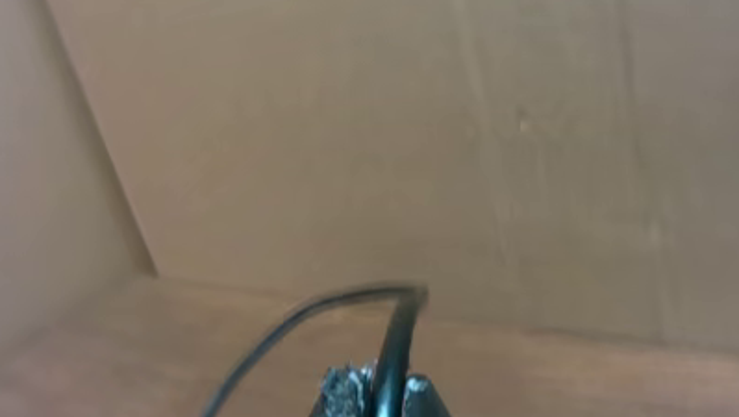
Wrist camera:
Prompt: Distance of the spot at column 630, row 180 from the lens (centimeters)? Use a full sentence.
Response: Looking through the camera, the spot at column 630, row 180 is about 49.7 centimeters away.

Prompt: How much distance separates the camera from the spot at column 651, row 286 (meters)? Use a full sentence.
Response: The z-distance from the camera to the spot at column 651, row 286 is 0.527 meters.

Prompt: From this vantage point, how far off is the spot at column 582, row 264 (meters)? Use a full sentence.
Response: The depth of the spot at column 582, row 264 is 0.558 meters.

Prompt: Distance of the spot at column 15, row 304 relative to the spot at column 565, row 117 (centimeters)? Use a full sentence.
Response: A straight line from the spot at column 565, row 117 to the spot at column 15, row 304 would be 86.8 centimeters long.

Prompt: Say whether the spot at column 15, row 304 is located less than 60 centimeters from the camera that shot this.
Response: No.

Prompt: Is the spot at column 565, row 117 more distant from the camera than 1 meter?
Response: No.

